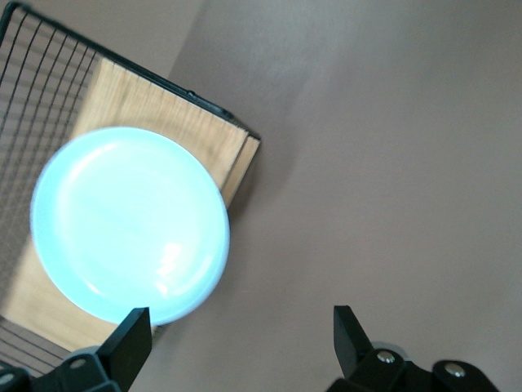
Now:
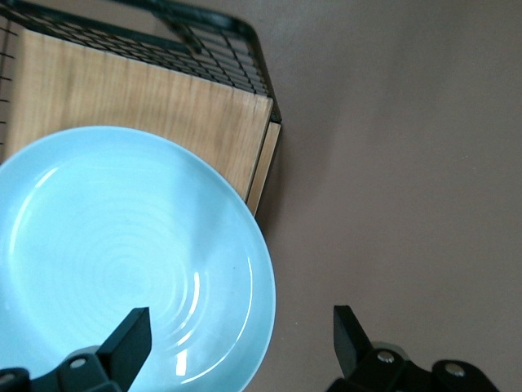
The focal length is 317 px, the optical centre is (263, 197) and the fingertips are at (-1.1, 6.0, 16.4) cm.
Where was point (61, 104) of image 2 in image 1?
[116, 107]
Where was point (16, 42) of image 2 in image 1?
[96, 65]
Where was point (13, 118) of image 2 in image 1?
[83, 110]
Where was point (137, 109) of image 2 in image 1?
[163, 121]
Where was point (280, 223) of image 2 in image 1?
[248, 212]
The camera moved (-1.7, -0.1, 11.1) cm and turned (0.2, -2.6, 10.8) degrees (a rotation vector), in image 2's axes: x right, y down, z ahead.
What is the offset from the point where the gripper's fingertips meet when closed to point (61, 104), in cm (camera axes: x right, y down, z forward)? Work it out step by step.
Match in image 1: (116, 107)
Lens distortion: small
Without the rotation = (116, 107) rotated by (-0.2, 2.6, -10.8) degrees = (119, 137)
Shift in x = 119 - 61 = 58 px
Pixels from centre = 119 - 263 = -144 px
Depth = (focal length * move right - pixels from centre * move ahead) / shift = (317 * (-1.7) - (-144) * 11.1) / 58 = (-538.9 - (-1598.4)) / 58 = 1059.5 / 58 = 18.3 cm
Right of the camera ~ -11.8 cm
Down from the camera ~ -5.5 cm
From the fingertips = (right, down, depth) - fingertips = (-11.8, -5.5, 18.3) - (-1.1, 6.0, 16.4) = (-10.7, -11.5, 1.9) cm
Between the fingers? no
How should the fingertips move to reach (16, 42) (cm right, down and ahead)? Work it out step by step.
Match in image 1: (96, 65)
Lens distortion: small
Without the rotation = (96, 65) rotated by (-0.2, 2.6, -10.8) degrees = (93, 101)
Shift in x = 93 - 16 = 77 px
Pixels from centre = 93 - 263 = -170 px
Depth = (focal length * move right - pixels from centre * move ahead) / shift = (317 * (-1.7) - (-170) * 11.1) / 77 = (-538.9 - (-1887)) / 77 = 1348.1 / 77 = 17.5 cm
Right of the camera ~ -13.8 cm
Down from the camera ~ -8.7 cm
From the fingertips = (right, down, depth) - fingertips = (-13.8, -8.7, 17.5) - (-1.1, 6.0, 16.4) = (-12.7, -14.7, 1.1) cm
Between the fingers? no
